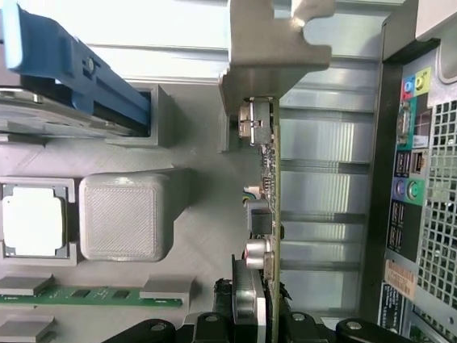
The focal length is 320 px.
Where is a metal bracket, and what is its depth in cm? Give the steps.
Pixel: (266, 36)
Endpoints: (229, 57), (330, 57)
Size in the image = 330 − 229 = 101 px
True size ≈ 2.5 cm
Distance from the camera = focal length × true size ÷ size in the image = 320 × 2.5 ÷ 101 = 7.9 cm
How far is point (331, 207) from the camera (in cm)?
25.1
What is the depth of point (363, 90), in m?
0.24
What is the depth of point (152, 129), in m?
0.20
